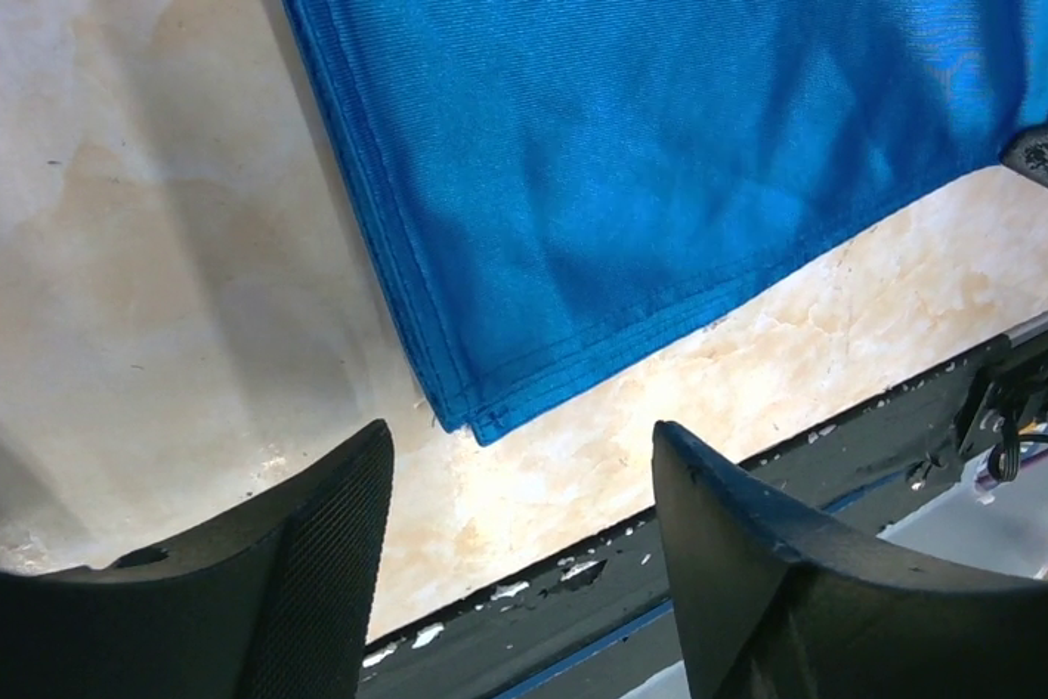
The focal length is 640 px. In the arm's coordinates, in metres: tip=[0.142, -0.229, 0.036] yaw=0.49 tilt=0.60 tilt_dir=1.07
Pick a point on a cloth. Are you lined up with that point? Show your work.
Cloth: at (615, 154)
Going straight down, the gripper lands at: (477, 386)
Gap right in the image ≈ 0.039 m
Gap up in the image ≈ 0.055 m
Image right, in the arm's axes = (cos(yaw), sin(yaw)) = (cos(0.49), sin(0.49)) = (0.882, 0.471)
Image up, in the arm's axes = (-sin(yaw), cos(yaw)) = (-0.471, 0.882)
Move = gap right · image right + gap up · image up = 0.039 · (0.882, 0.471) + 0.055 · (-0.471, 0.882) = (0.008, 0.067) m
Target = tip + move = (0.142, -0.229) + (0.008, 0.067) = (0.150, -0.162) m
Length of the move = √(0.008² + 0.067²) = 0.067 m
Lined up (within 0.02 m)? 0.067 ≥ 0.02, so no
